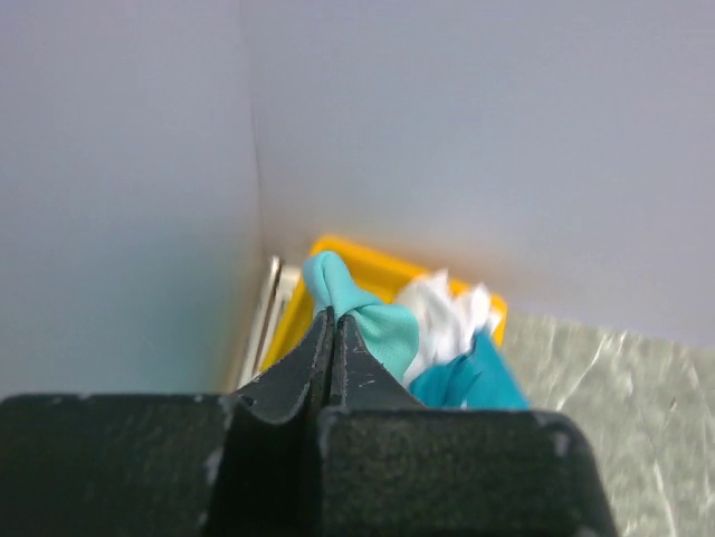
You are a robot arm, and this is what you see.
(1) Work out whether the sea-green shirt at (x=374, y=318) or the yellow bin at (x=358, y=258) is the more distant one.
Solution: The yellow bin.
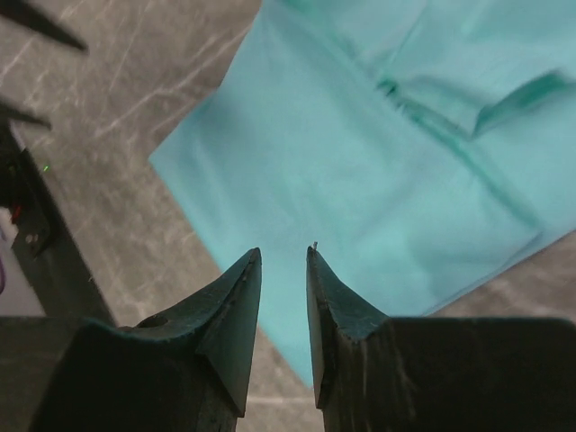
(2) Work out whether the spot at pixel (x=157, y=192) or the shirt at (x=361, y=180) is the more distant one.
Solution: The spot at pixel (x=157, y=192).
